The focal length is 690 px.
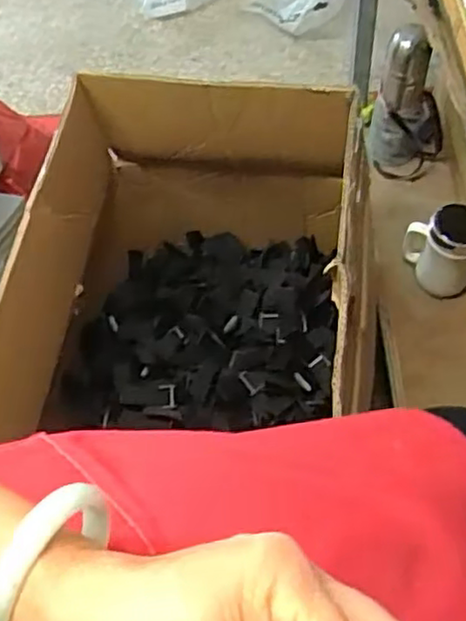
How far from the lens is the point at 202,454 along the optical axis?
38.2 centimetres

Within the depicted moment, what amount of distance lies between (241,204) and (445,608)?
2.412ft

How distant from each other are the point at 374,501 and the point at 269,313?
1.772 ft

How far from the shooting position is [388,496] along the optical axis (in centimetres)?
37.4

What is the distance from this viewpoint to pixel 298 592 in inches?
9.05

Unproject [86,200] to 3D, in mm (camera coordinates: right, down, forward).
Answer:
(-223, -168, 1045)

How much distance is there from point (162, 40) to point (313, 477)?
1407mm

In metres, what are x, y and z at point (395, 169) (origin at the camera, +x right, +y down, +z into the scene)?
(0.272, -0.235, 1.123)

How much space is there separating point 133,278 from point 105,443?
65.8 cm

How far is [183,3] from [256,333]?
103.2 centimetres

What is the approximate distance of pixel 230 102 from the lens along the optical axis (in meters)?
0.79

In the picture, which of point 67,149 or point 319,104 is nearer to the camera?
point 319,104

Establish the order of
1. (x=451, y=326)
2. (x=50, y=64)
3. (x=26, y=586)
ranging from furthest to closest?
(x=50, y=64), (x=451, y=326), (x=26, y=586)

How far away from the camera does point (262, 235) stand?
1.09 meters

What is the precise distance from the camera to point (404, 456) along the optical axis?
393mm

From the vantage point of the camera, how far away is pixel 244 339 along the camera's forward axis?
867 millimetres

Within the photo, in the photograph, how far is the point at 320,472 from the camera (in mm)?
375

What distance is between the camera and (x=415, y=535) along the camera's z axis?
368 millimetres

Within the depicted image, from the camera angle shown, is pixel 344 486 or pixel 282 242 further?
pixel 282 242

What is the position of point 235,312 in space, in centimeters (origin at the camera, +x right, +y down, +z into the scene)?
(0.4, 0.2, 90.6)

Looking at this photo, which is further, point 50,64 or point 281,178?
point 50,64

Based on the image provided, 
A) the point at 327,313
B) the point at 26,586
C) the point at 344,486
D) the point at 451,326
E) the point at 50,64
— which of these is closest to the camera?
the point at 26,586

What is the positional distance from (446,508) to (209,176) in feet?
2.21
